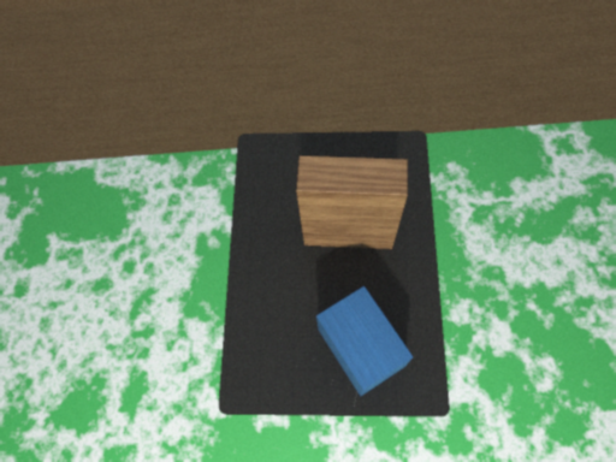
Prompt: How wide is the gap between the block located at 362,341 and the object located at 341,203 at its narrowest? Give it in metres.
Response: 0.083 metres.

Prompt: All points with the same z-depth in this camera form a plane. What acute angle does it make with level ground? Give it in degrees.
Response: 22 deg.

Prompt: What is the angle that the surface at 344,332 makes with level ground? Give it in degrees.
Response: 0 deg.

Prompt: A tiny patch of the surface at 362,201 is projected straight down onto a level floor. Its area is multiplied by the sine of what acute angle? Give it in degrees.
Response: 0 deg.

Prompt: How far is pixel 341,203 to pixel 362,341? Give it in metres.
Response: 0.169 metres.

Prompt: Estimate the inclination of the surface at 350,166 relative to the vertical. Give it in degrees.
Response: 90 deg.

